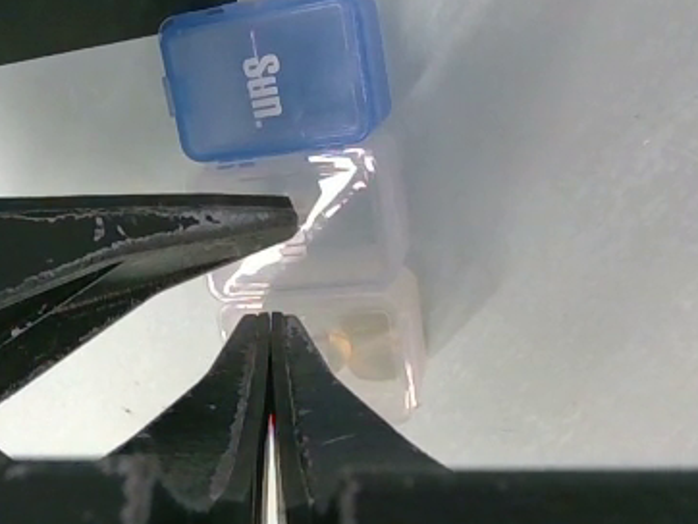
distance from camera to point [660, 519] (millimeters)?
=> 35 mm
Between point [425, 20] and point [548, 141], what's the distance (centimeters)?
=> 3.4 cm
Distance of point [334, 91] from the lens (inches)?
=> 5.2 in
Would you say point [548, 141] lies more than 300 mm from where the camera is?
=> no
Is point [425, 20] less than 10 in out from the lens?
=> yes
